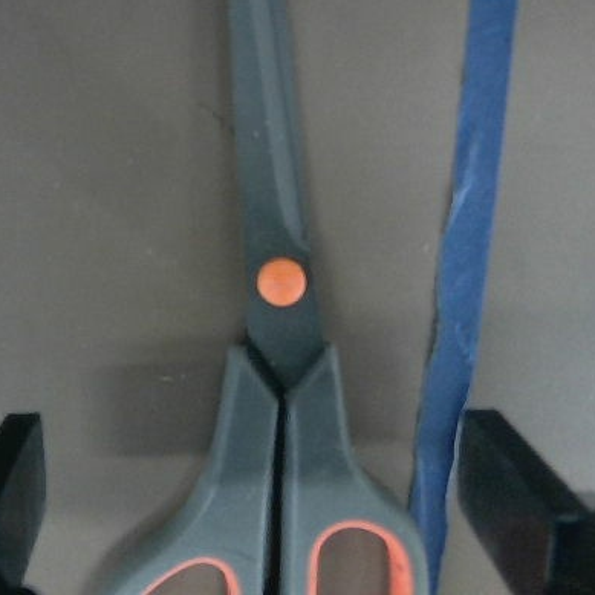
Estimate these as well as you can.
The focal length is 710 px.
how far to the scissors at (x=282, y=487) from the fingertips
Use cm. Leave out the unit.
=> 1.2
